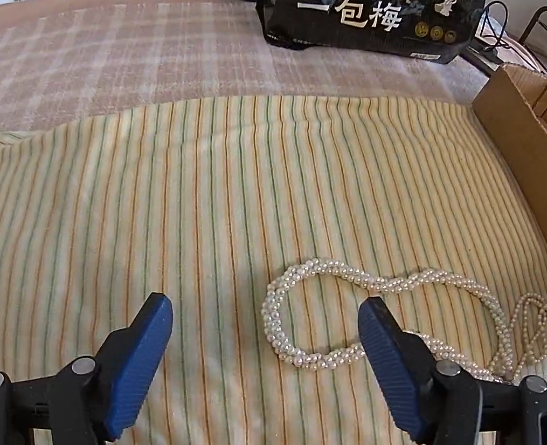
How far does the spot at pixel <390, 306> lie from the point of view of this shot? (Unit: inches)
6.8 inches
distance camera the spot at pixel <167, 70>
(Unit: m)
0.237 meters
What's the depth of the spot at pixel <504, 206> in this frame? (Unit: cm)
22.7 centimeters
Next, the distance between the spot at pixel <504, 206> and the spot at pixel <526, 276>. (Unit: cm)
6.1 centimeters
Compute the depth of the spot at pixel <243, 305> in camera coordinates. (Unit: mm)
162 millimeters
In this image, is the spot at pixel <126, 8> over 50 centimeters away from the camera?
no
